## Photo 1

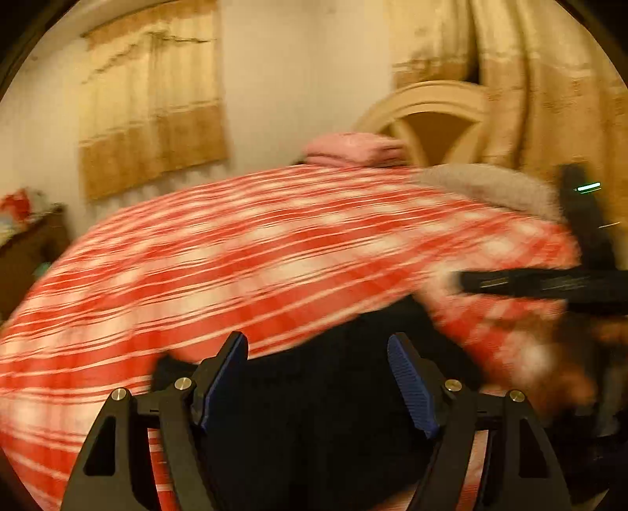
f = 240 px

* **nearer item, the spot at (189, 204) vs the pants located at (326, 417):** pants located at (326, 417)
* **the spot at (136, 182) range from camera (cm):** 160.1
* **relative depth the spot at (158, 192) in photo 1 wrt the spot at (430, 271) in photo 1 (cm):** 147.3
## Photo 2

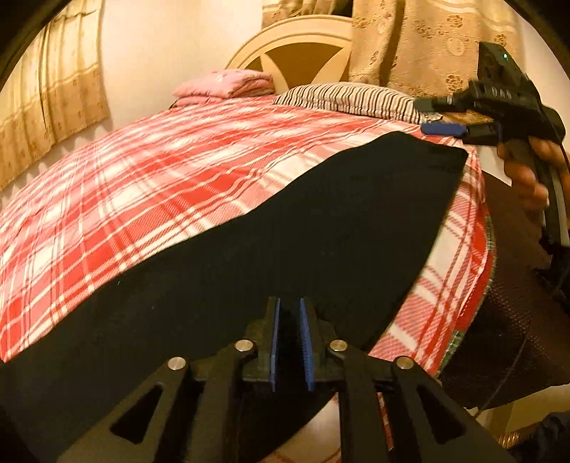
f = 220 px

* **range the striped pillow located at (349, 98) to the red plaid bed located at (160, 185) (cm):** 67.2
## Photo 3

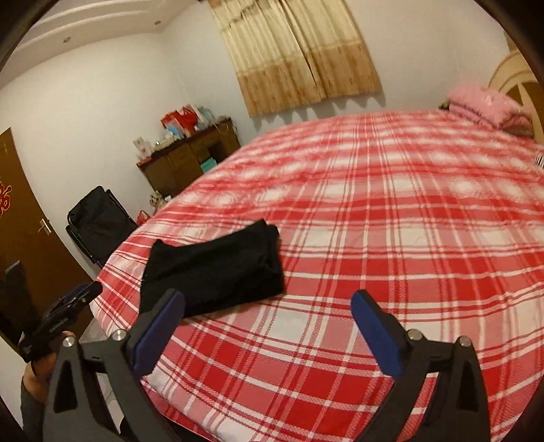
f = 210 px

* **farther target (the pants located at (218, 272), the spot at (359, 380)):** pants located at (218, 272)
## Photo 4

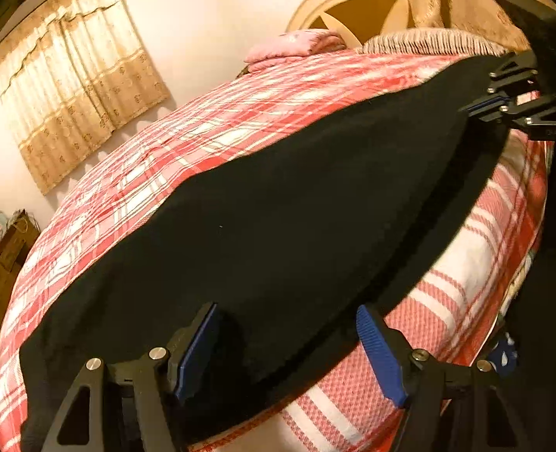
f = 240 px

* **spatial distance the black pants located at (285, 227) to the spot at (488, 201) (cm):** 15.7
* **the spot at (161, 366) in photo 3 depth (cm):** 24.9
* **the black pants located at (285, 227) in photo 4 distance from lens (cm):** 13.5
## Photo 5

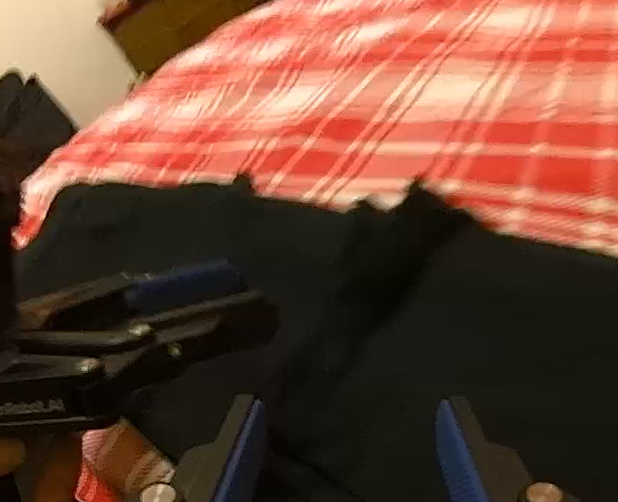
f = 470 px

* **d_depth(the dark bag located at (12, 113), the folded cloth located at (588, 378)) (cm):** 154.9
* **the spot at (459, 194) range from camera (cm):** 22.9
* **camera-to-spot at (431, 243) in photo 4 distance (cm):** 12.5
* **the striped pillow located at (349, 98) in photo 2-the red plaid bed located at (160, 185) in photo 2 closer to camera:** red plaid bed
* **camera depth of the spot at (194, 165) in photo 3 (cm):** 193.8
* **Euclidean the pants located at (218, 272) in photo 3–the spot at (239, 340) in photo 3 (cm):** 10.7
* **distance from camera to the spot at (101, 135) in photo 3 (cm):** 148.8
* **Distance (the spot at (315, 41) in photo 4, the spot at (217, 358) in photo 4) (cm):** 143.6
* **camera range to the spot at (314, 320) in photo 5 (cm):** 19.4
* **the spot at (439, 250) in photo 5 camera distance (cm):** 18.5
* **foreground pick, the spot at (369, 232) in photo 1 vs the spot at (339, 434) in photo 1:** spot at (339, 434) in photo 1
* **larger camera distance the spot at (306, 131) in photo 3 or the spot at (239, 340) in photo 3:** spot at (306, 131) in photo 3
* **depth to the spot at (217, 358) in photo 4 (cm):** 9.8
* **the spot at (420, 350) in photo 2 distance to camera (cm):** 11.1
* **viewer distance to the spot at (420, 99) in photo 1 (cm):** 102.4
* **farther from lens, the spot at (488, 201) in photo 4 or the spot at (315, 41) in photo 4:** spot at (315, 41) in photo 4
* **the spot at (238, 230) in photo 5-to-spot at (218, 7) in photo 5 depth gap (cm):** 160.6
